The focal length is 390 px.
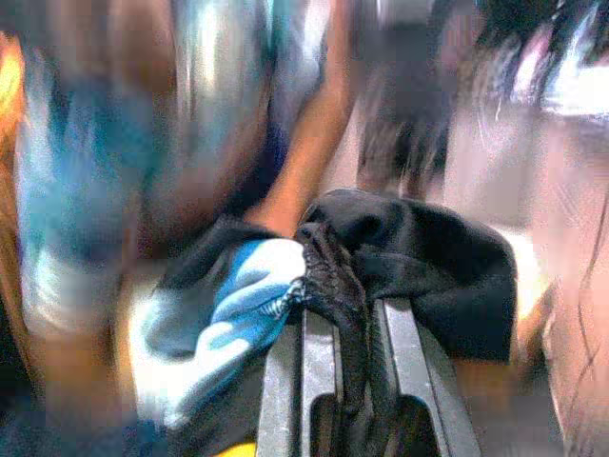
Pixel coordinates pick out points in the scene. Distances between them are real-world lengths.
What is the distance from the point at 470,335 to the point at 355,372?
0.03m

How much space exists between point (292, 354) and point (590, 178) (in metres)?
1.07

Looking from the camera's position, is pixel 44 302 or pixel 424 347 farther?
pixel 44 302

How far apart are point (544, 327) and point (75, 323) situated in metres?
1.12

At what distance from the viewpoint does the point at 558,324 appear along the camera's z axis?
3.323 feet

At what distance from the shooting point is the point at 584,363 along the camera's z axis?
2.741 ft

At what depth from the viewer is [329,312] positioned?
0.08 meters

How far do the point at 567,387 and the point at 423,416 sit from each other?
1096mm

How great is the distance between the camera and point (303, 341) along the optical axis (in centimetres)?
7.8

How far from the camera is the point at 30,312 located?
406 mm

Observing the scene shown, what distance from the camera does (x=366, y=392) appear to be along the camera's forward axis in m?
0.08

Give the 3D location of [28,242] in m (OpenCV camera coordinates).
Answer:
(-0.281, 0.019, 0.385)

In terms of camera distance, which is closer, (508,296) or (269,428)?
(269,428)

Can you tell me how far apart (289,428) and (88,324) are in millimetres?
442

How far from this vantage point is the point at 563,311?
985 mm

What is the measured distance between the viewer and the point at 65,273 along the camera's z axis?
1.304 ft

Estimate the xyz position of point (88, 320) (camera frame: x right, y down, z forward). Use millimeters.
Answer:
(-242, 109, 425)

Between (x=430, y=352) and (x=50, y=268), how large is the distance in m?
0.43

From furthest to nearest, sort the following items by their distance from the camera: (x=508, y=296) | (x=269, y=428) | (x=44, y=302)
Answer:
1. (x=44, y=302)
2. (x=508, y=296)
3. (x=269, y=428)

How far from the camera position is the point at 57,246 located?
38.5 cm

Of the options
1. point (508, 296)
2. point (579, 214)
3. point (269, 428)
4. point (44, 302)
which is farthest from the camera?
point (579, 214)

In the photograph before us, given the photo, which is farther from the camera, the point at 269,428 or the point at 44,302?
the point at 44,302

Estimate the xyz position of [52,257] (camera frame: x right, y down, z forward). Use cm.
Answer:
(-25.8, 3.5, 38.9)
